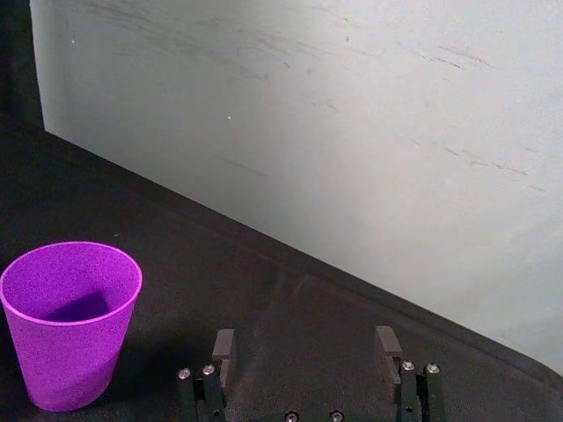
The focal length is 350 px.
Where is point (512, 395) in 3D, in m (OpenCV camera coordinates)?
(0.223, 0.177, 0.331)

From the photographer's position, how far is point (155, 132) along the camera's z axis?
2.564 ft

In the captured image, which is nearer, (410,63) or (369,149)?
(410,63)

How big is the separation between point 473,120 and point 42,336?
0.635 m

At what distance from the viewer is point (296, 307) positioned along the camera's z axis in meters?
0.347

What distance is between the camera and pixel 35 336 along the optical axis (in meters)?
0.158

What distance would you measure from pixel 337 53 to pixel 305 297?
0.448 m

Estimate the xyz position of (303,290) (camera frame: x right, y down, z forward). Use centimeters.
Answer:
(2.3, 8.4, 36.7)

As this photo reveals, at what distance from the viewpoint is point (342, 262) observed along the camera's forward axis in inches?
29.48

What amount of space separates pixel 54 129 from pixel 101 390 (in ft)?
2.864

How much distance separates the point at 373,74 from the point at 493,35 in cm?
18.4

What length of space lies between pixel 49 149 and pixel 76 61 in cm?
45.5

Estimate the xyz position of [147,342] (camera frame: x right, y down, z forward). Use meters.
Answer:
(-0.107, 0.105, 0.277)

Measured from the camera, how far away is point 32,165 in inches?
15.93

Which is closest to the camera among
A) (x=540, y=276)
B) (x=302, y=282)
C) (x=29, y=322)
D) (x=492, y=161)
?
(x=29, y=322)

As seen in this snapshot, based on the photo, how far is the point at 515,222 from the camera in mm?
609

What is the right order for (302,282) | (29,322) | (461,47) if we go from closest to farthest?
(29,322)
(302,282)
(461,47)

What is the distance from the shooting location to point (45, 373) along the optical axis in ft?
0.577

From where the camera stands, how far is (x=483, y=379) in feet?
1.106

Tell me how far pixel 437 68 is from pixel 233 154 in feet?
1.358

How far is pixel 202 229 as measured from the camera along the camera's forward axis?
0.398 meters

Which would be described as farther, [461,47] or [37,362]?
[461,47]
